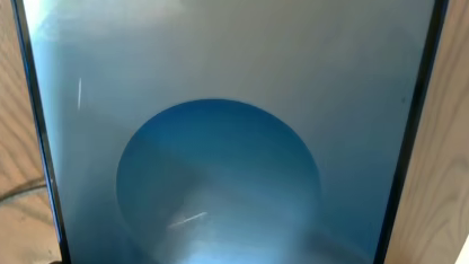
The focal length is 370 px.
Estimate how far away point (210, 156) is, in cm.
7.4
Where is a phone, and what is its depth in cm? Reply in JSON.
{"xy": [228, 66], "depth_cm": 6.7}
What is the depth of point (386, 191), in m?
0.07
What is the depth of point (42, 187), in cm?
28.9
